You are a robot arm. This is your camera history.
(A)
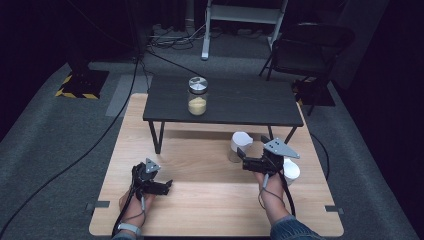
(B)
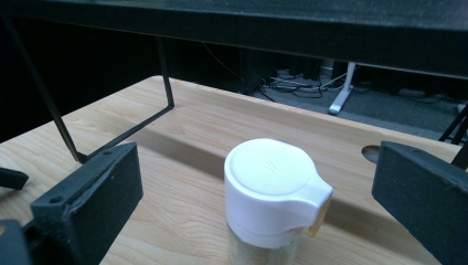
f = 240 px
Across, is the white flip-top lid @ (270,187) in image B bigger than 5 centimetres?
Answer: yes
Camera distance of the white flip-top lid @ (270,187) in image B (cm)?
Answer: about 13.9 centimetres
